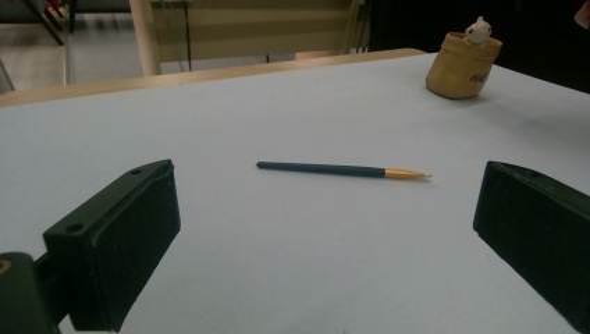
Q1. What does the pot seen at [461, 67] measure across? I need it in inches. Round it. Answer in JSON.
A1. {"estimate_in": 3}

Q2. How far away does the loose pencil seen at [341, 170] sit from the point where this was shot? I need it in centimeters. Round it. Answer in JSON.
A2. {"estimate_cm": 26}

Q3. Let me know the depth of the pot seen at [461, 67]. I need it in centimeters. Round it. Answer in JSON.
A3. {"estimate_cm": 40}

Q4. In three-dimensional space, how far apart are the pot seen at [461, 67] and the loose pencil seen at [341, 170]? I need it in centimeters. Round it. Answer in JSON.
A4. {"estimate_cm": 28}

